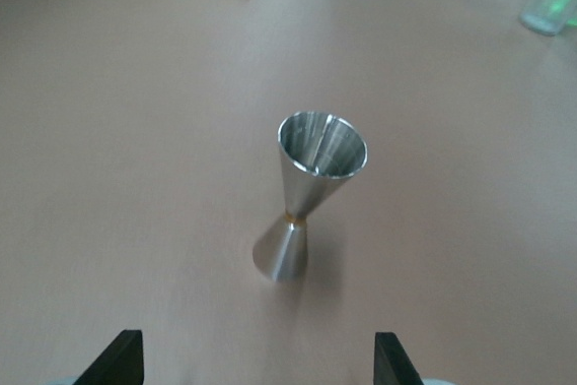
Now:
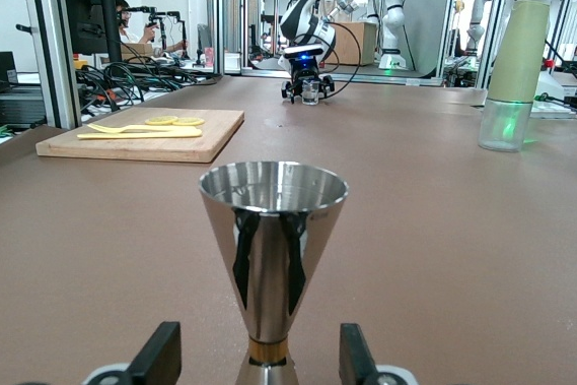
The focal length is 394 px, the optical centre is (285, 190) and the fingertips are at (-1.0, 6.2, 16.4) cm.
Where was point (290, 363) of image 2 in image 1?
[305, 227]
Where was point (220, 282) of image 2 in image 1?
[257, 134]
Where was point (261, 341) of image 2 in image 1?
[292, 214]
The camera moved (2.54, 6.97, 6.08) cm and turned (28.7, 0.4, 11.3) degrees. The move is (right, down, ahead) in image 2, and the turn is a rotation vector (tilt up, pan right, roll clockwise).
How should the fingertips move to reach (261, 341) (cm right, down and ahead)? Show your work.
Match in image 1: (292, 214)
Lens distortion: small
Without the rotation = (292, 214) rotated by (-28.7, -0.4, -11.3) degrees = (318, 434)
Disparity in y = 434 - 341 = 93 px
Pixels from centre = 434 - 190 = 244 px
Depth = (focal length * move down - pixels from centre * move ahead) / disparity = (394 * 6.97 - 244 * 6.08) / 93 = (2746.18 - 1483.52) / 93 = 1262.66 / 93 = 13.6 cm
Right of the camera = (x - centre x) * depth / focal length = (261 - 285) * 13.6 / 394 = -0.8 cm
Down from the camera = (y - centre y) * depth / focal length = (341 - 190) * 13.6 / 394 = 5.2 cm
Offset = (right, down, depth) - fingertips = (-0.8, 5.2, 13.6) - (-1.0, 6.2, 16.4) = (0.2, -1.0, -2.8) cm
Between the fingers? maybe
